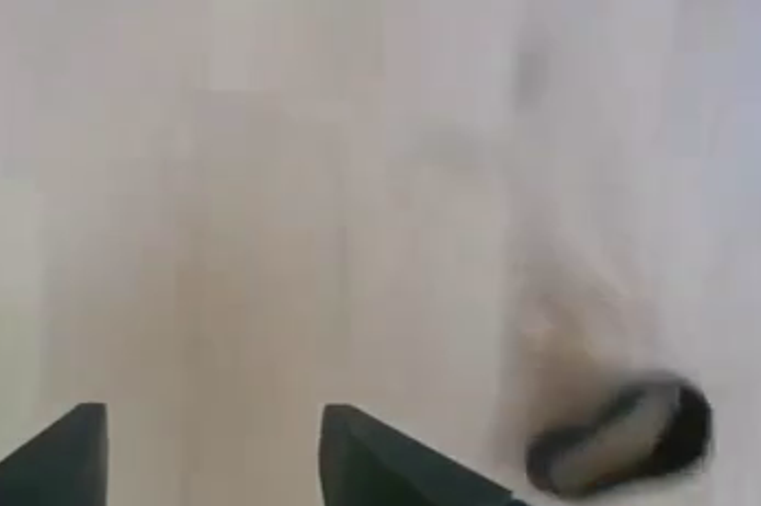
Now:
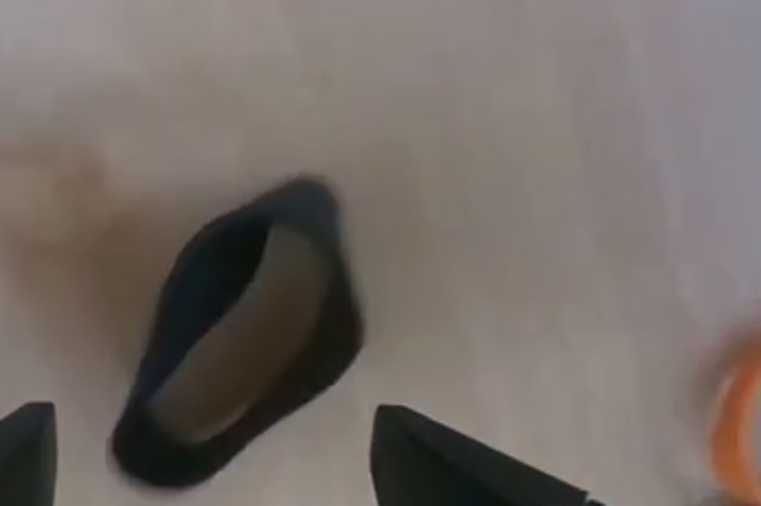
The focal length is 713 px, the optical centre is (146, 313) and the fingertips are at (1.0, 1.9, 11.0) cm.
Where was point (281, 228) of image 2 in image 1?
[652, 395]
